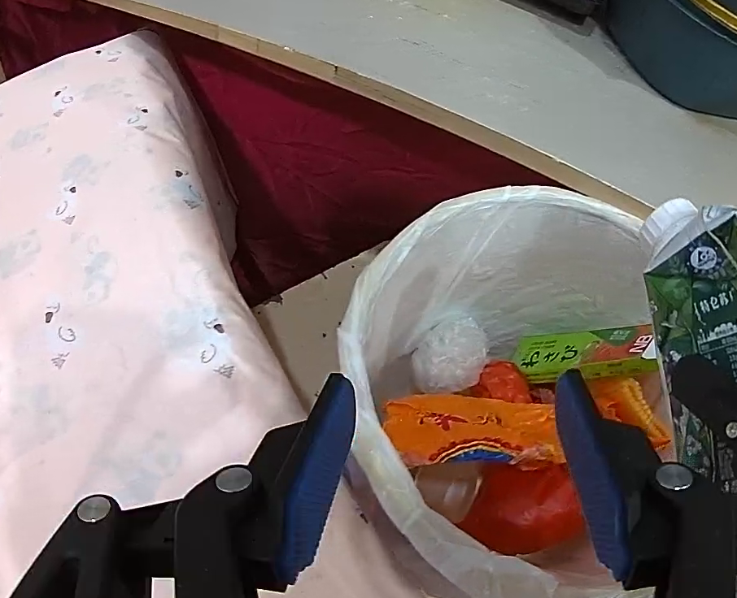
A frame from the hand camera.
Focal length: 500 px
### What's the camera's distance to the spot at (433, 256)? Report lengths in cm. Answer in JSON.
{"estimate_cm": 29.4}

### Taking depth into account, what's the distance between the spot at (727, 401) and the spot at (111, 299)? Report lengths in cm. Answer in JSON.
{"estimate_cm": 28.2}

### In this picture, how far from the camera is the spot at (71, 149)? Report lengths in cm. Answer in JSON.
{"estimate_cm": 29.8}

### What's the depth of the spot at (586, 57) in this frame? Report lengths in cm. Answer in JSON.
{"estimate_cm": 37.4}

